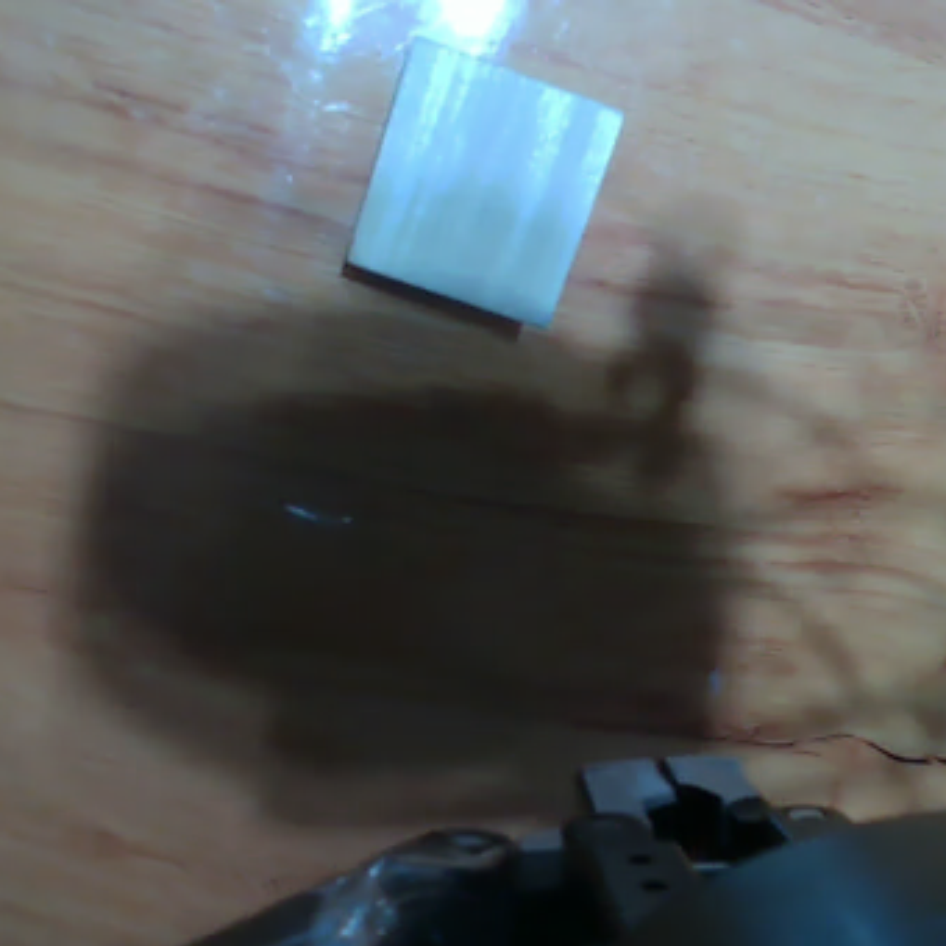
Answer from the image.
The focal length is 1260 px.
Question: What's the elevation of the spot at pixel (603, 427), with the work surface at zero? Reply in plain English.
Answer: Its height is 0 mm.

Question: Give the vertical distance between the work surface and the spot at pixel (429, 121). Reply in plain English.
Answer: Its height is 57 mm.

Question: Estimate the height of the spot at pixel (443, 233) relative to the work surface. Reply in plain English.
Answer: Its height is 58 mm.

